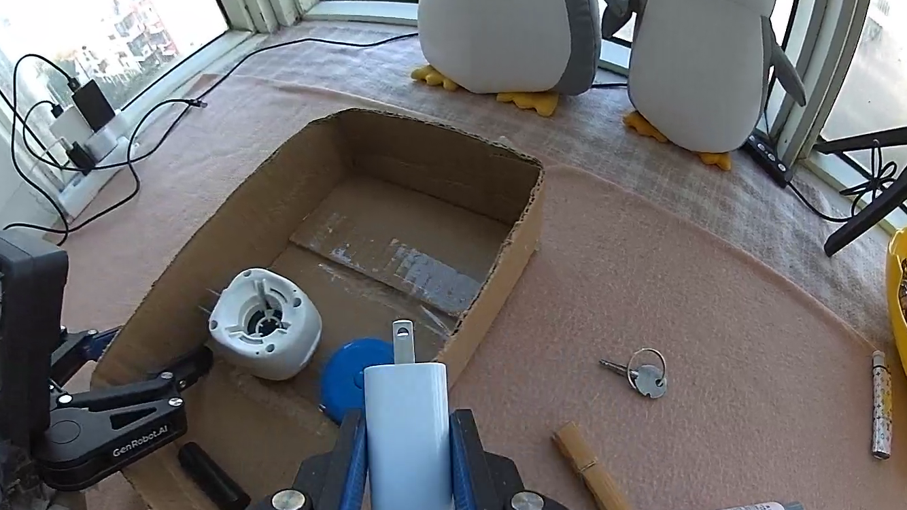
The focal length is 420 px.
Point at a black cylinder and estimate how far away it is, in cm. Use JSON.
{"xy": [212, 477], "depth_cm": 20.5}
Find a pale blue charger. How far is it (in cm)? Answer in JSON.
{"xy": [409, 453], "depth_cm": 10.7}
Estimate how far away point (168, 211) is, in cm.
35.6
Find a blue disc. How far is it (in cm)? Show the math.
Position in the image: (349, 377)
Edges: (325, 412), (374, 338)
Span in the image = sqrt((374 - 325)**2 + (412 - 338)**2) = 89 px
Physical span ~ 4.8 cm
Depth = focal length * physical span / span in the image = 420 * 4.8 / 89 = 22.7 cm
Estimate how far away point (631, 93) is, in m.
0.288
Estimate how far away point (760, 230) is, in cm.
23.9
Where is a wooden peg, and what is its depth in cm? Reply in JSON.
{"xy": [589, 471], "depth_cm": 18.2}
